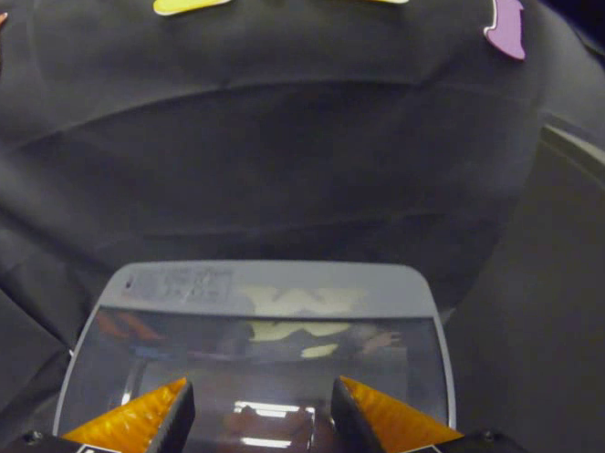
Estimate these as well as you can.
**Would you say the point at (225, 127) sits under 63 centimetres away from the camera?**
Yes.

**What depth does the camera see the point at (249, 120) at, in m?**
Around 0.291 metres.

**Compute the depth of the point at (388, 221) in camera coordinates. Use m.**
The camera is 0.398 metres from the point at (388, 221).

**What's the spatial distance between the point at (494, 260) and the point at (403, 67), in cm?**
About 39.7 centimetres.

